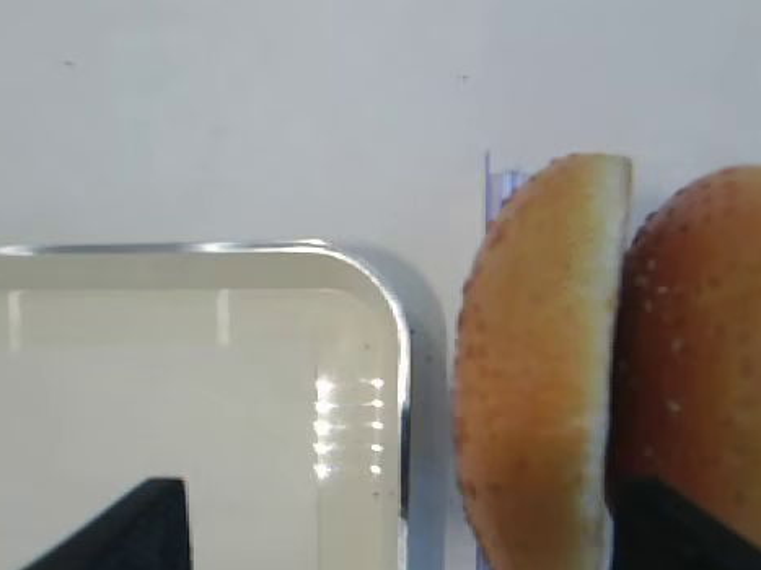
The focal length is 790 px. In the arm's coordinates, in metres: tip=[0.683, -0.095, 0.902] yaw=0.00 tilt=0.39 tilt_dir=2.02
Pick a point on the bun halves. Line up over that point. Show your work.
Bun halves: pixel (655, 377)
Spot straight below the gripper: (465, 442)
Offset right in the image ≈ 0.042 m
Offset up in the image ≈ 0.023 m
Image right, in the arm's axes = (cos(yaw), sin(yaw)) = (cos(0.00), sin(0.00)) = (1.000, 0.000)
Image up, in the arm's axes = (-sin(yaw), cos(yaw)) = (0.000, 1.000)
Move = offset right × image right + offset up × image up = 0.042 × (1.000, 0.000) + 0.023 × (0.000, 1.000) = (0.042, 0.023) m
Target = tip + move = (0.683, -0.095) + (0.042, 0.023) = (0.725, -0.072) m
Length of the move = √(0.042² + 0.023²) = 0.048 m
Lined up already (within 0.02 m)? 0.048 ≥ 0.02, so no
